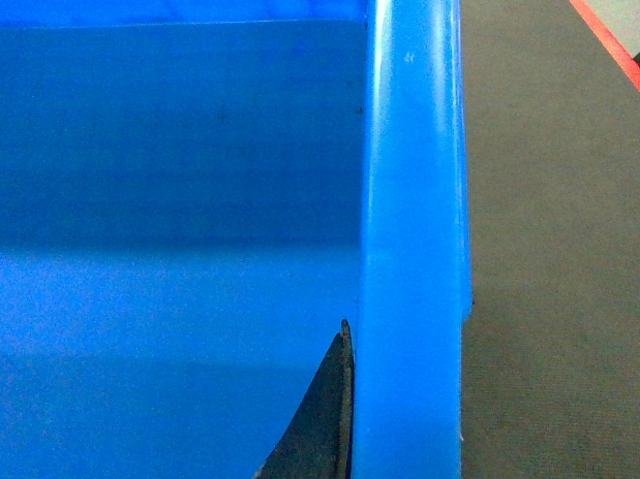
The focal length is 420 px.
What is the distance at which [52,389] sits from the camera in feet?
0.731

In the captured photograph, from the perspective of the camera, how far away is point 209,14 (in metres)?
0.243

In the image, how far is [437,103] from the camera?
72 mm

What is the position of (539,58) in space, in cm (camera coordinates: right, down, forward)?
(35.3, -29.3, 66.3)

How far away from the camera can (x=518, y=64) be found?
0.654m

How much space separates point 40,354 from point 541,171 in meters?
0.511

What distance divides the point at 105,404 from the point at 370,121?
217 millimetres

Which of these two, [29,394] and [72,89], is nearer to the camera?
[29,394]

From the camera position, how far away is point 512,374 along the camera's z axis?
330 mm

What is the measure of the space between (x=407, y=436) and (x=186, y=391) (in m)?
0.180

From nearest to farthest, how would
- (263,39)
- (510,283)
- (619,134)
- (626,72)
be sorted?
(263,39)
(510,283)
(619,134)
(626,72)

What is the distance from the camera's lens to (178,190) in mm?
253

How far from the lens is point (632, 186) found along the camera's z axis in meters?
0.460

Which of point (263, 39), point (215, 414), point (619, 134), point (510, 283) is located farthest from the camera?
point (619, 134)

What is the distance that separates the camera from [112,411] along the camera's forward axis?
0.215 m

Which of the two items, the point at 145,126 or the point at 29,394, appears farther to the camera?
the point at 145,126

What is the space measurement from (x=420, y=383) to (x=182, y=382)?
0.604 feet

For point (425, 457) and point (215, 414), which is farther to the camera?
point (215, 414)

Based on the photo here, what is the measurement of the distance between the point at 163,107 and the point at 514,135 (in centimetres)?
44.5

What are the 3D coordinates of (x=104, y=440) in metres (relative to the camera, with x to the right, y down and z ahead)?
(-0.110, 0.103, 0.211)

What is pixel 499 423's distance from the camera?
309 mm

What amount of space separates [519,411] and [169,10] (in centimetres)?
36.8

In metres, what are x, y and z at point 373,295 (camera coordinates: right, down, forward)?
(0.008, 0.009, 0.065)
